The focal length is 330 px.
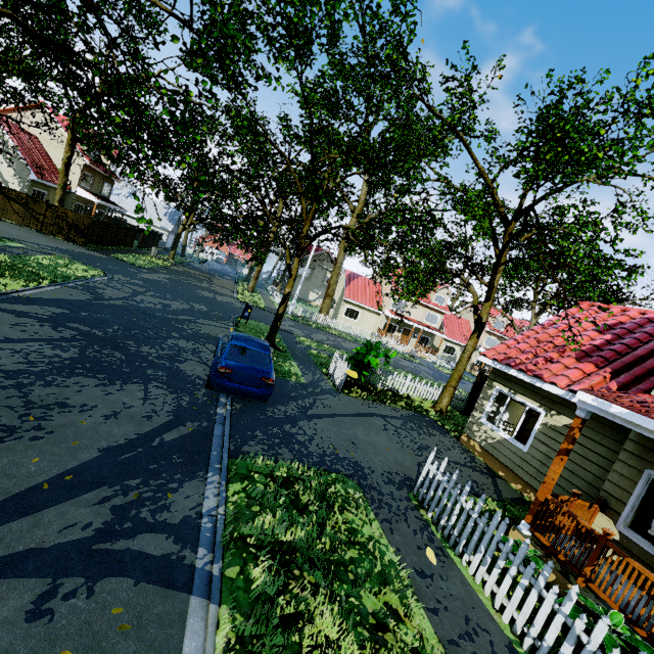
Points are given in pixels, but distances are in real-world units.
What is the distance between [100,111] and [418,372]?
985 inches

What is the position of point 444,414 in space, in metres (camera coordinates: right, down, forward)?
(5.21, 3.89, 14.55)

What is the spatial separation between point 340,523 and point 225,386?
4243 millimetres

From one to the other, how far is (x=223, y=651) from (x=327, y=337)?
2371cm

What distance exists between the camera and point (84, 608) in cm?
317

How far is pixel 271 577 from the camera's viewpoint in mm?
4051

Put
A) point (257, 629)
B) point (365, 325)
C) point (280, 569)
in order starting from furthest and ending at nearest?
point (365, 325)
point (280, 569)
point (257, 629)

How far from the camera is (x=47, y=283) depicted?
40.7 feet

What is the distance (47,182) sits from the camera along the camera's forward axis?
2689 cm

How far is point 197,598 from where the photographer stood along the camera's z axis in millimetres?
3676

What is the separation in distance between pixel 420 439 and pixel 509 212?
31.9 metres

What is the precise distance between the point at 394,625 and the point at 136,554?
10.8 ft

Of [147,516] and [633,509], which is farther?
[633,509]

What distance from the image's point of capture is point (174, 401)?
764 centimetres

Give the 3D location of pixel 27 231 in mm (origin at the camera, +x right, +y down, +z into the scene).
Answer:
(-19977, -6364, 21781)

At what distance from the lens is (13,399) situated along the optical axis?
5625 mm

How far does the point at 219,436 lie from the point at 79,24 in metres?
14.5

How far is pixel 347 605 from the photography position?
13.4 feet

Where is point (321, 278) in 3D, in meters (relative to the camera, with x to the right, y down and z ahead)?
(-0.96, -8.26, 55.66)

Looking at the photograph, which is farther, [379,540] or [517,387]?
[517,387]

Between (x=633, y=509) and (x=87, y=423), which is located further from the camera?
(x=633, y=509)

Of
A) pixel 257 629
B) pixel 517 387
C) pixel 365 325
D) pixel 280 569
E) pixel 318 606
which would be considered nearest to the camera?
pixel 257 629

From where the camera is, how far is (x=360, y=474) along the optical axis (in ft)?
24.1
